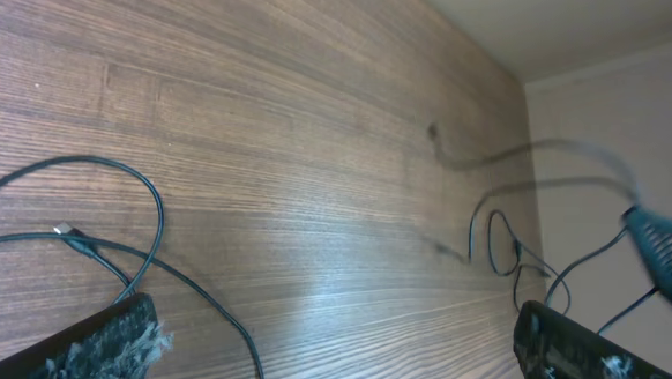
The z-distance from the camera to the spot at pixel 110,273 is 25 cm.
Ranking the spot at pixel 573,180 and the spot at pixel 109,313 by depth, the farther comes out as the spot at pixel 573,180.
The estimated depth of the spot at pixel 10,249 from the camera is 22 cm.
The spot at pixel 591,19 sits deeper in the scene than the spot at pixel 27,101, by 47 cm.
